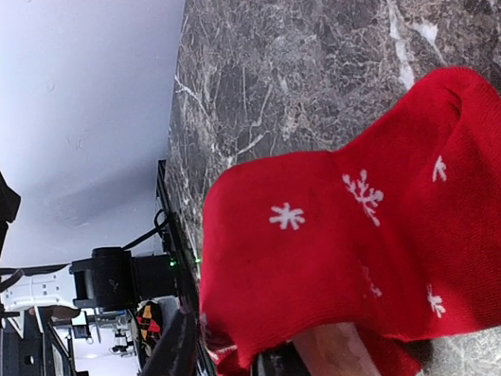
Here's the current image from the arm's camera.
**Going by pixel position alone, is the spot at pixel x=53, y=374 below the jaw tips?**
yes

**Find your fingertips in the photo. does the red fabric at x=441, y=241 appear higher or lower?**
higher

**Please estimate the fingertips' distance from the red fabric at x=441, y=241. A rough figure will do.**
about 3 in

